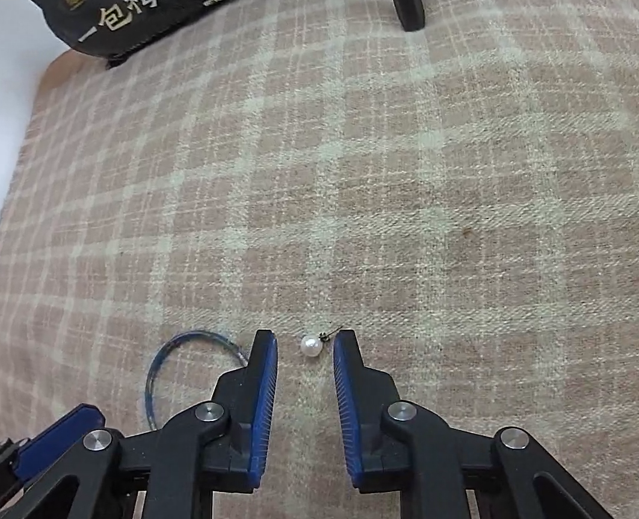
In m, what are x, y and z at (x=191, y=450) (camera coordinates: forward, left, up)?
(0.064, 0.025, -0.039)

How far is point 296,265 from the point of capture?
15.8 cm

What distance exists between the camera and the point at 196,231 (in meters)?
0.185

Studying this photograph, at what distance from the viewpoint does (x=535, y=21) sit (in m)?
0.141

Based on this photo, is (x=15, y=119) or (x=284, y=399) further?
(x=15, y=119)

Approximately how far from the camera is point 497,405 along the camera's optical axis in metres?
0.112

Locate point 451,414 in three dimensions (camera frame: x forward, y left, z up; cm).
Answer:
(11.8, -4.7, -5.5)

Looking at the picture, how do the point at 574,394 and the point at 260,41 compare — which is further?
the point at 260,41

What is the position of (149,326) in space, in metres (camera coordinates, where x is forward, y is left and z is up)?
(0.182, 0.091, -0.037)

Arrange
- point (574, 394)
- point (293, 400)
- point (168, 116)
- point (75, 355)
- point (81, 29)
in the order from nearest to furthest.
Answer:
point (574, 394)
point (293, 400)
point (75, 355)
point (168, 116)
point (81, 29)

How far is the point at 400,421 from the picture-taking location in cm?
7.4

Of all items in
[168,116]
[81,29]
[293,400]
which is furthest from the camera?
[81,29]

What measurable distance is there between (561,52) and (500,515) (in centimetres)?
18.9

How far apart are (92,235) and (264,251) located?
0.482ft

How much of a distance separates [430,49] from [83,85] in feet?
1.202

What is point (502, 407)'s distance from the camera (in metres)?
0.111

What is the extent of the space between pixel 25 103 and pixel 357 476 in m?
0.566

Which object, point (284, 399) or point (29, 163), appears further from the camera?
point (29, 163)

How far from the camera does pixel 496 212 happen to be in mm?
130

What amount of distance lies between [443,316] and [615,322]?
2.68 inches

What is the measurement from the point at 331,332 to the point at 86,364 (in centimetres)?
16.4

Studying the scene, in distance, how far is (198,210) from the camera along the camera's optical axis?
189 mm

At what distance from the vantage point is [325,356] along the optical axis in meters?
0.143
